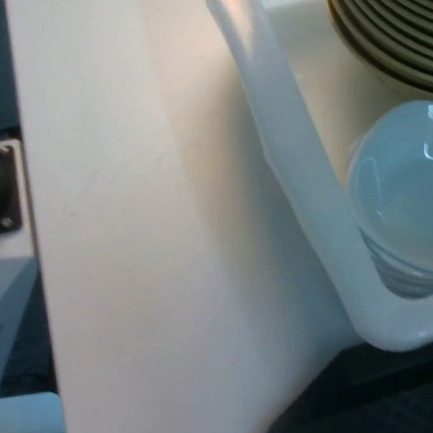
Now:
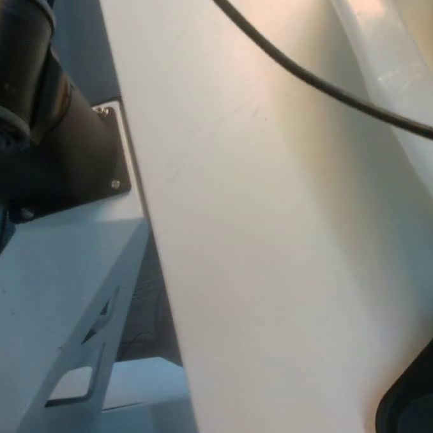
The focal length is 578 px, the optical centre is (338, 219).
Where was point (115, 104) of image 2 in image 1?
[16, 143]
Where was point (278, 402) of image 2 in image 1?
out of view
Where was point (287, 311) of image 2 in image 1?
[176, 356]
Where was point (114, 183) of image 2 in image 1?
[5, 221]
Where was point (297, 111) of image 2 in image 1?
[201, 159]
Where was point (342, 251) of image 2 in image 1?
[237, 298]
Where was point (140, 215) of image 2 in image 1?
[29, 254]
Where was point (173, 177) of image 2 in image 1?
[69, 217]
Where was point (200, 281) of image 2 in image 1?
[89, 324]
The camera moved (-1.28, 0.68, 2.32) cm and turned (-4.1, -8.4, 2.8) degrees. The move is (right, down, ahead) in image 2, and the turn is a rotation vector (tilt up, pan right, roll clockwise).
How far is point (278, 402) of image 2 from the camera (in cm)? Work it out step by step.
Same point in image 1: out of view, so can't triangulate
Depth ≈ 39.0 cm
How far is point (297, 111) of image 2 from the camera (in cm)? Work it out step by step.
Same point in image 1: (201, 159)
Lens distortion: small
Without the rotation = (201, 159) rotated by (4.1, 8.4, -2.8) degrees = (284, 123)
Disparity in x = 284 - 297 = -13 px
Pixels from centre = 284 - 338 = -54 px
Depth = (focal length × move right - pixels from centre × move ahead) / disparity = (578 × (-1.28) - (-54) × 2.32) / (-13) = (-739.84 - (-125.28)) / (-13) = -614.56 / (-13) = 47.3 cm
